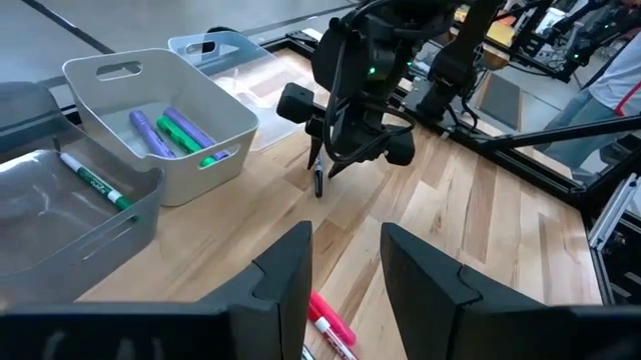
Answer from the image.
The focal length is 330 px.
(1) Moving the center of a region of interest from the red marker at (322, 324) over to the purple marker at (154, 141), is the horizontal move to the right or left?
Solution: left
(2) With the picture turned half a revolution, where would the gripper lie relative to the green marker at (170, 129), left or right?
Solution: left
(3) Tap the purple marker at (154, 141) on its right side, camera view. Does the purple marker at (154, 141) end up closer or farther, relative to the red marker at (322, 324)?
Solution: farther
